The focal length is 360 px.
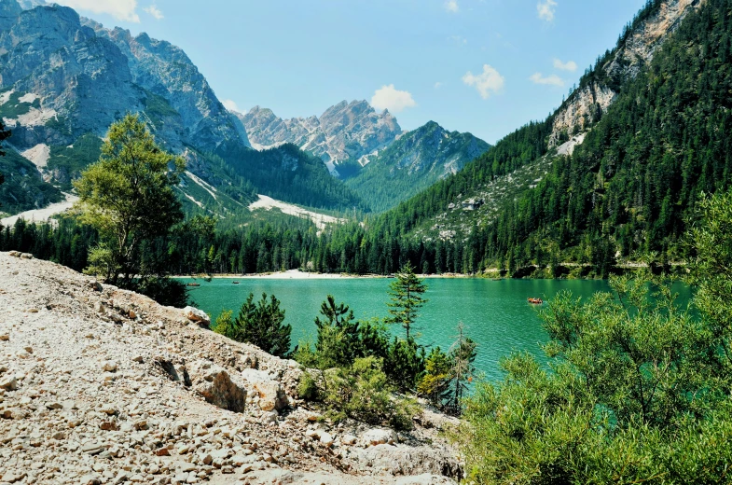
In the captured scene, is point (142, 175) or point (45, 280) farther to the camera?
point (142, 175)

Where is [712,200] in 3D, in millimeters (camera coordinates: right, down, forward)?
(15487, -1894, 16172)

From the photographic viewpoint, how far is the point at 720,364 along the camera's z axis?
1661cm

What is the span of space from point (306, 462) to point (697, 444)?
10.4 metres

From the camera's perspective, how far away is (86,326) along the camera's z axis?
43.0 feet

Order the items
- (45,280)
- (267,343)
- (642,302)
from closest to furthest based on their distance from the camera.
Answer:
1. (45,280)
2. (642,302)
3. (267,343)

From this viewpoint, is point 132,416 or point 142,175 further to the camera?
point 142,175

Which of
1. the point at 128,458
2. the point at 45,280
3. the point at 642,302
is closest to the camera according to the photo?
the point at 128,458

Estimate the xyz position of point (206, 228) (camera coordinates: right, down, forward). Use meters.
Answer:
(-15.26, -1.29, 34.66)

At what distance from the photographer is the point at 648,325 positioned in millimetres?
16844

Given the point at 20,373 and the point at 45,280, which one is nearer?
the point at 20,373

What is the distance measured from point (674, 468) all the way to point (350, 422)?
11.7 metres

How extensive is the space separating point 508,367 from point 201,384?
16.6 metres

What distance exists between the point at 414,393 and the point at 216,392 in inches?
735

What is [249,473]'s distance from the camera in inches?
337

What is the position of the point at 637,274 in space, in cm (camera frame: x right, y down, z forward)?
(1616, 192, 2158)

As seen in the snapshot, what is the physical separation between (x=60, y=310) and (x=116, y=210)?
20.4 m

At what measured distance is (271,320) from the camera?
28.4 m

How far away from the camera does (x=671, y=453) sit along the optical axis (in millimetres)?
8781

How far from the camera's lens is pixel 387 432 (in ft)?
51.9

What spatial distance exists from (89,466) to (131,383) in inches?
140

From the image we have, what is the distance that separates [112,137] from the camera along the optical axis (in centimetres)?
3052

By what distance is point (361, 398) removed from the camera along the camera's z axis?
1717 cm
